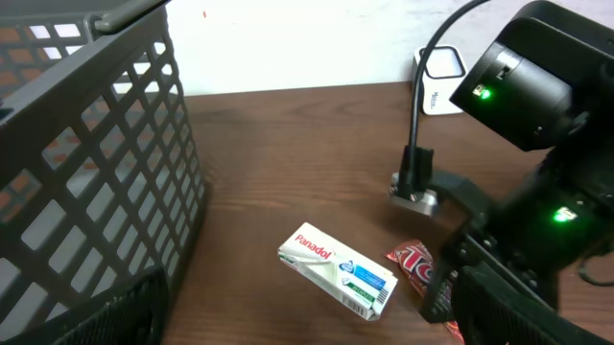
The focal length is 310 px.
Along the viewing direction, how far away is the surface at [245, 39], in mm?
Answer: 619 mm
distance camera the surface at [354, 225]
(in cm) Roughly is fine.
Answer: 41 cm
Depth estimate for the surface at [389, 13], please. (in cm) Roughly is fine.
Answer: 59 cm
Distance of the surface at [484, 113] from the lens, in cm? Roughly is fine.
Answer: 19 cm
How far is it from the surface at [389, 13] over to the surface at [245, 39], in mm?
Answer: 286 mm
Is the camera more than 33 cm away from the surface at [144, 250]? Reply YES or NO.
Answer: NO
